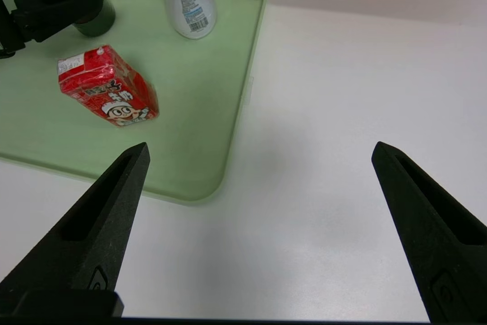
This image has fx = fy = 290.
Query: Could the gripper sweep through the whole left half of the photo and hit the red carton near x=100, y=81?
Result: yes
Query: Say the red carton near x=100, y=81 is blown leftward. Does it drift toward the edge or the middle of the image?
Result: the edge
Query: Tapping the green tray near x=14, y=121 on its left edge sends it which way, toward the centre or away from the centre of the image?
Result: toward the centre
